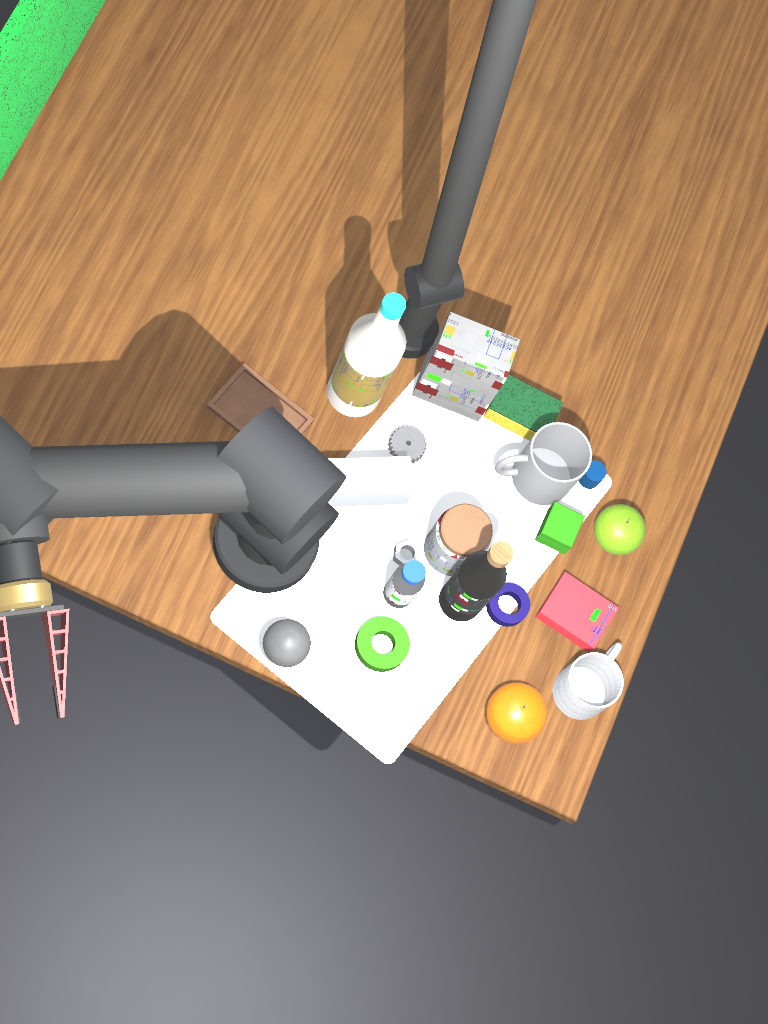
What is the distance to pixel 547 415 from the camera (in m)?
2.529

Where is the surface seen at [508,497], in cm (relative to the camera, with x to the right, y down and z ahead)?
(17.3, -2.0, 252.5)

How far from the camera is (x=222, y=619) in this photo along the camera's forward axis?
239.7cm

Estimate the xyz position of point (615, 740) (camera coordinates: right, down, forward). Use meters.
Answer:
(0.432, 0.426, 3.382)

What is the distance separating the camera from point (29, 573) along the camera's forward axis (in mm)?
2025

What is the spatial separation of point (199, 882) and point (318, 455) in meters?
1.344

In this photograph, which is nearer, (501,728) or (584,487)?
(501,728)

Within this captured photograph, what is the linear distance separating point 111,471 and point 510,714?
0.652 m

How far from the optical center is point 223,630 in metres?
2.393

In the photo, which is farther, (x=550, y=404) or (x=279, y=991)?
(x=279, y=991)

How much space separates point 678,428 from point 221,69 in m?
0.845

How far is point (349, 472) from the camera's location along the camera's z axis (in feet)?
7.993

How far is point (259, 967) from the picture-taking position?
313.9 cm

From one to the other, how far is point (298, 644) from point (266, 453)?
1.316ft

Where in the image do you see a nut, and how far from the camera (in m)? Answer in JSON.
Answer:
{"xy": [405, 546], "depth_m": 2.464}

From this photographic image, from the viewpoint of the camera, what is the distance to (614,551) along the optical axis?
2.490 m

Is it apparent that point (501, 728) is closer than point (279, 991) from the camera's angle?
Yes

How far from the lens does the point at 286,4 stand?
270.0 centimetres
